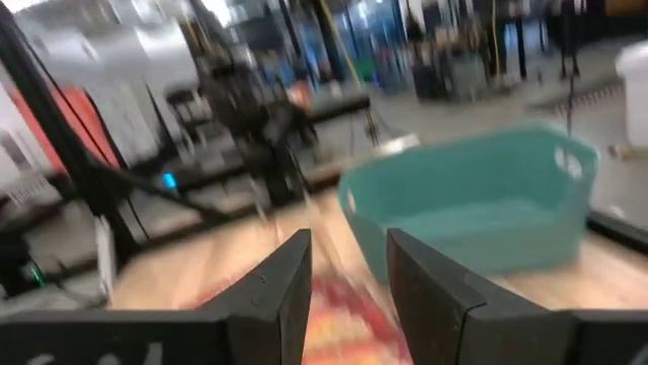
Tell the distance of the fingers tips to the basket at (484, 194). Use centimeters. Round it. Approximately 43 cm.
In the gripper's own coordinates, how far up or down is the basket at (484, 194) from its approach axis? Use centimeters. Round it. Down 13 cm.
